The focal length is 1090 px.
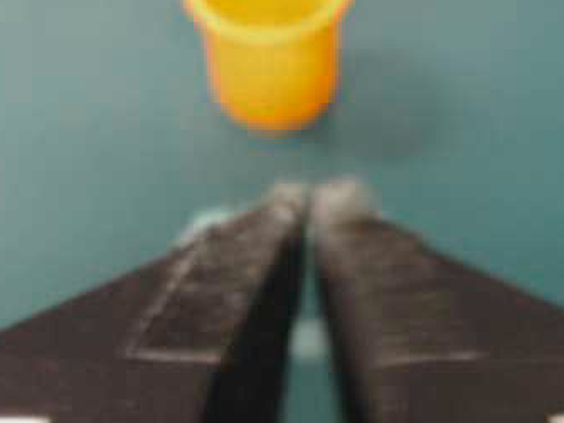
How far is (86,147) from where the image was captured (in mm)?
436

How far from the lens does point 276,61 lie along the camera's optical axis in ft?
1.297

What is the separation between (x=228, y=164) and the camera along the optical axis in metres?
0.432

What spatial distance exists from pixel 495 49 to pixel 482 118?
0.040m

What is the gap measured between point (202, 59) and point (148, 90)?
27mm

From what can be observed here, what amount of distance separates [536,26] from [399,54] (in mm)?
63

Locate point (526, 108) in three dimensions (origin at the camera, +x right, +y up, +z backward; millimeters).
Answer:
(101, 42, -447)

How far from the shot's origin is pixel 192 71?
1.507 feet

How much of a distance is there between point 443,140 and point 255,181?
78mm

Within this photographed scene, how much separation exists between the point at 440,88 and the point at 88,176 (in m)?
0.148

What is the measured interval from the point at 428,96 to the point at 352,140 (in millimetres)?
40

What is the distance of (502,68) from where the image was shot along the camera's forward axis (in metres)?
0.460

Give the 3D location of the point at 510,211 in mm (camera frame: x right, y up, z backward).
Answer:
(88, 0, -418)

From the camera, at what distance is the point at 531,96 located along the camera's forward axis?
45.1 cm

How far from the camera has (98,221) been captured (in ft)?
1.367

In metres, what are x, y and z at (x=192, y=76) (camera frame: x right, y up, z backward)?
(-0.037, 0.056, -0.458)

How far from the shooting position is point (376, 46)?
0.468m

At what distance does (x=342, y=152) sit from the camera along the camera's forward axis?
17.13 inches
